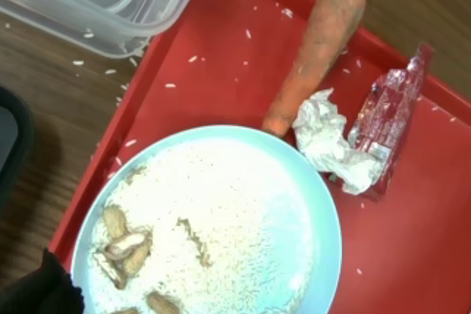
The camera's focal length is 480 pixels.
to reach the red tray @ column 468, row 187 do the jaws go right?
Yes.

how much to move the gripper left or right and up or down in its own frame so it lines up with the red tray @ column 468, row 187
Right: 15.2 cm and down: 18.1 cm.

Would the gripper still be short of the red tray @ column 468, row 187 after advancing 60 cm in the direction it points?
No.

